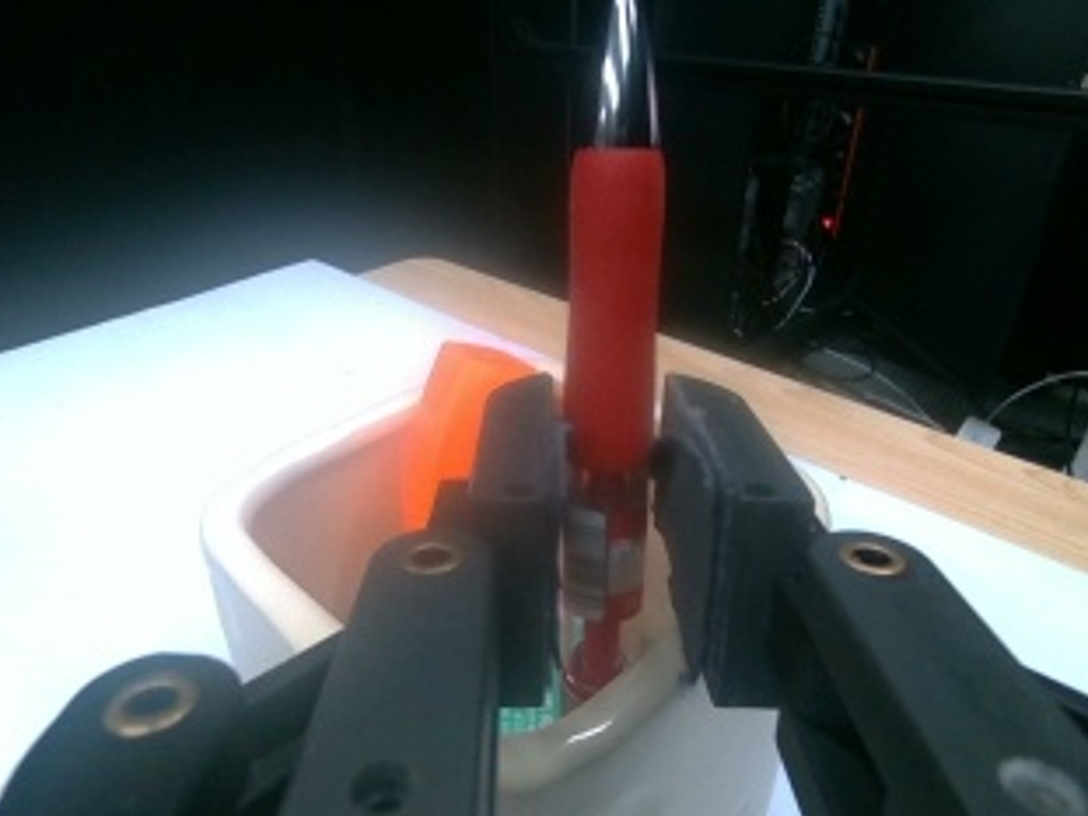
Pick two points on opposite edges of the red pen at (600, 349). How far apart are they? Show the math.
Actual size ≈ 1.0 cm
Edges: (569, 349), (653, 351)
Size in pixels = √((653 − 569)² + (351 − 349)²) = 84 px
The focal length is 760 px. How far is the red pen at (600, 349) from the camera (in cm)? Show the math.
Distance from the camera = focal length × actual size / size in pixels = 760 × 1.0 / 84 = 9.0 cm
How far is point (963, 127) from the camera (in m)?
1.408
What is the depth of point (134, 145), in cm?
78.2
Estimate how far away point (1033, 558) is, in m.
0.268
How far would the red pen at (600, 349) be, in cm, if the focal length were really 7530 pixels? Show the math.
Distance from the camera = focal length × actual size / size in pixels = 7530 × 1.0 / 84 = 89.6 cm
